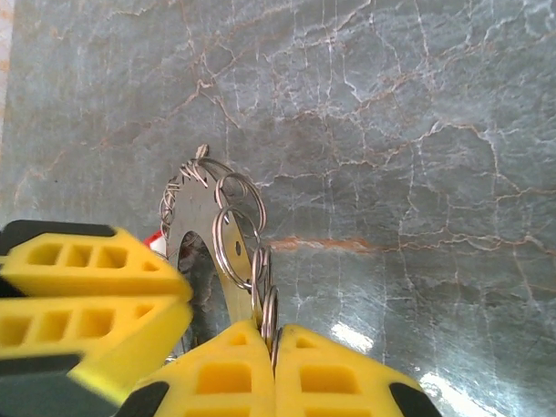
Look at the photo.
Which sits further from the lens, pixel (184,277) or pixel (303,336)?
pixel (184,277)
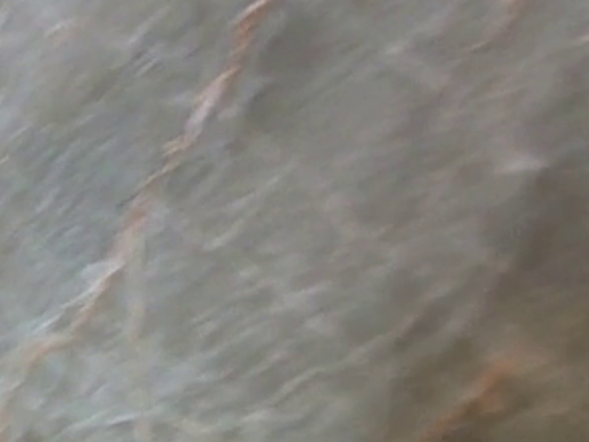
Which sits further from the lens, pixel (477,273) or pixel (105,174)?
pixel (105,174)
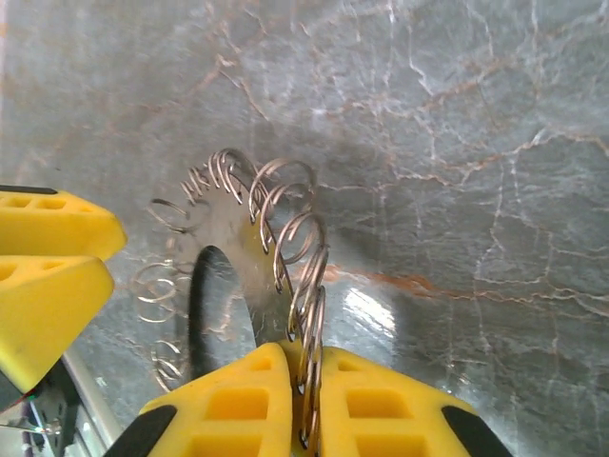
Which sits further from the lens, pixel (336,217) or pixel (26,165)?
pixel (26,165)
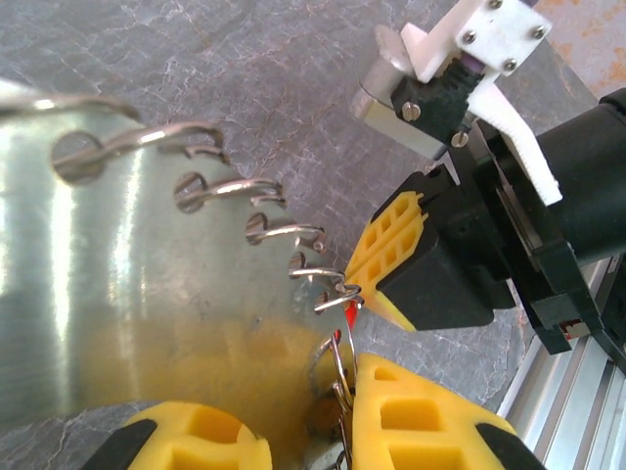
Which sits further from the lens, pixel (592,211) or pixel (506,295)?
pixel (506,295)
